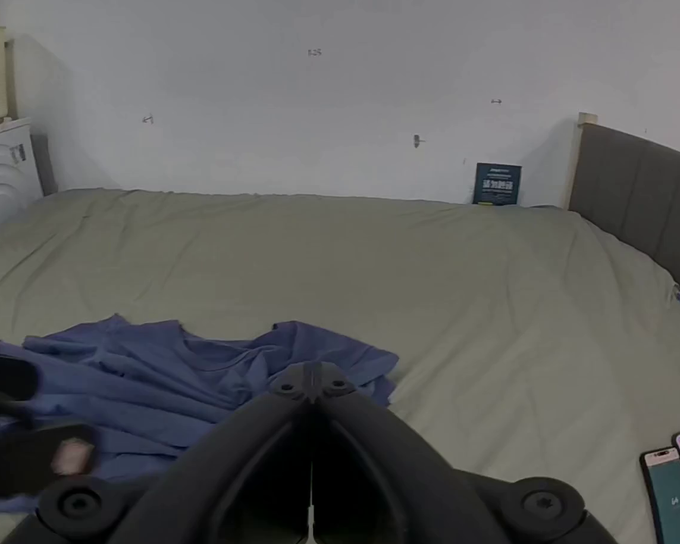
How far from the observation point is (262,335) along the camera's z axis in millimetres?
480

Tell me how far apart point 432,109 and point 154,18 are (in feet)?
3.394

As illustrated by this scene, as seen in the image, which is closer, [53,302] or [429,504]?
[429,504]

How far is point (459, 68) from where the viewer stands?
91.0cm

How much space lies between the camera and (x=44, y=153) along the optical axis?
3.637 feet

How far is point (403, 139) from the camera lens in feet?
3.419

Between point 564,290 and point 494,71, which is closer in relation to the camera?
point 564,290

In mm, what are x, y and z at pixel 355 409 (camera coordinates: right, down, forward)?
(4, 36, 85)

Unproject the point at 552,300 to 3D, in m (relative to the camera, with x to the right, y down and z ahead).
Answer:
(0.401, 0.066, 0.562)

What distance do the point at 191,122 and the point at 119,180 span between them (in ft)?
1.438

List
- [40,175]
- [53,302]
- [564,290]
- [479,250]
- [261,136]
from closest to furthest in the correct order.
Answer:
[53,302]
[564,290]
[479,250]
[261,136]
[40,175]

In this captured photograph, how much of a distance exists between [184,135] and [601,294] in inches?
51.95

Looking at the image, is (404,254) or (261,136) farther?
(261,136)

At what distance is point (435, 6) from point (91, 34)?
1.295m

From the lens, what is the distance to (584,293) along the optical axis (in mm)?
572

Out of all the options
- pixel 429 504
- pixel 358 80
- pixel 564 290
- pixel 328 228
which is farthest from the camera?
pixel 358 80

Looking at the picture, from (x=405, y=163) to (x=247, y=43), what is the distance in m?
0.666

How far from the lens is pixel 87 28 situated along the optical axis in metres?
0.828

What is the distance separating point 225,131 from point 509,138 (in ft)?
3.249

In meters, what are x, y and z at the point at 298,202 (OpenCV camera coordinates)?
(-0.127, -0.213, 1.013)

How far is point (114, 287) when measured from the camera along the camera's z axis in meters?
0.556

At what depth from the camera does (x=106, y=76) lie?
939 mm

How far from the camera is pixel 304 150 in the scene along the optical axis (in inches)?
42.34
